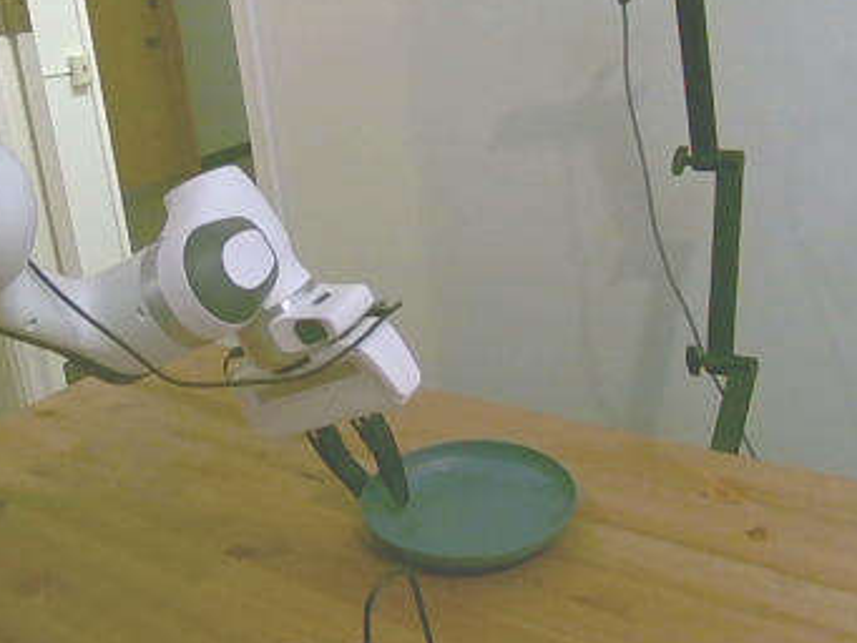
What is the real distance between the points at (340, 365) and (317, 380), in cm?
3.5
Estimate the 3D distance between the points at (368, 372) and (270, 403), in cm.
13.1
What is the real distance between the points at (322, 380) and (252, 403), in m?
0.100
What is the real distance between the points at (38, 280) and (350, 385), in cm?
27.8
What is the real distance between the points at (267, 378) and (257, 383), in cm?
1.6
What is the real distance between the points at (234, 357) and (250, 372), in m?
0.032
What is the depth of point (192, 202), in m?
0.826
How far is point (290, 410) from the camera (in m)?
0.915
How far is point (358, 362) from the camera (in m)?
0.840
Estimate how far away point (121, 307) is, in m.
0.791
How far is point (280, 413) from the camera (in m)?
0.924
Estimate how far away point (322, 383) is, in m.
0.875
